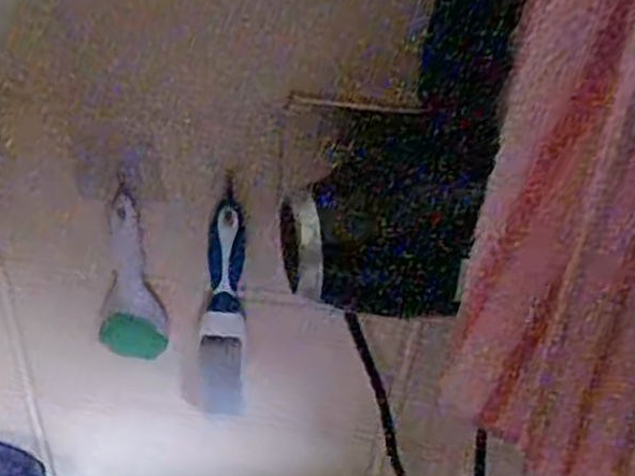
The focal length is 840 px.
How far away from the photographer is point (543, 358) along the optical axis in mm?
363

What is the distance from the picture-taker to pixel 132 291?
0.57m

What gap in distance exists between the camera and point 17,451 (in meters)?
0.72

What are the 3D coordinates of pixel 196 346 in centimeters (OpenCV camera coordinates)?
(-8.9, 8.0, 60.5)

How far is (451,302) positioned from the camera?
425 millimetres

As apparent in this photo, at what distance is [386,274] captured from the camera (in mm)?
417

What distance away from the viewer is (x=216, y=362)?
2.004 ft

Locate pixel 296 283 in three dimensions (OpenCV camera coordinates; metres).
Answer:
(-0.012, 0.024, 0.437)

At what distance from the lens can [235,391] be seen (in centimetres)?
62.3

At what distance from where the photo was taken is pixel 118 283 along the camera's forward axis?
0.57 m

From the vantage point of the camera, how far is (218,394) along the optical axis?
0.62 metres

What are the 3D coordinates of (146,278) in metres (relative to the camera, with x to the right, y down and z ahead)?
(-0.119, 0.029, 0.576)
